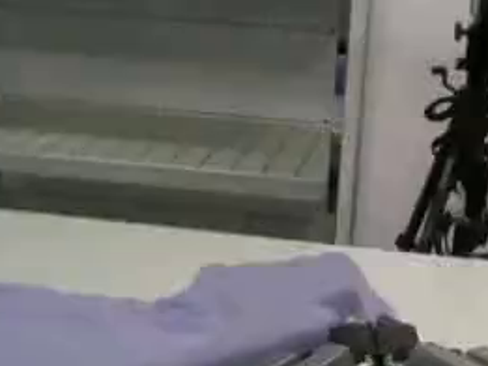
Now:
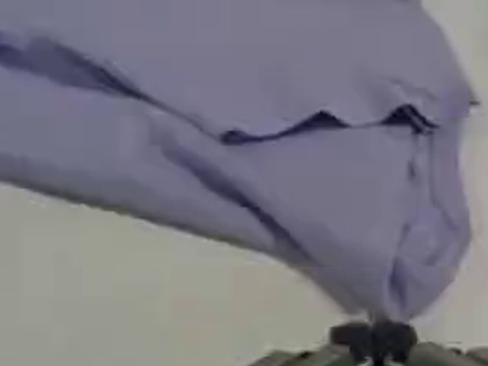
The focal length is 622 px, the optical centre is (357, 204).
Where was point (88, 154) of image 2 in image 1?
out of view
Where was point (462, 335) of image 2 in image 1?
out of view
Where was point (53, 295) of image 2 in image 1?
out of view
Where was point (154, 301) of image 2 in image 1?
out of view
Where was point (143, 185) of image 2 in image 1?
out of view
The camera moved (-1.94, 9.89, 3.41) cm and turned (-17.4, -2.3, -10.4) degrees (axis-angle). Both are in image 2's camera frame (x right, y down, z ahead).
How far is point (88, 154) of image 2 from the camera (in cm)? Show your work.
In image 1: out of view, so can't triangulate
Depth: about 28.4 cm
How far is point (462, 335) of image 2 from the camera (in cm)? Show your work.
In image 1: out of view, so can't triangulate
Depth: about 24.9 cm
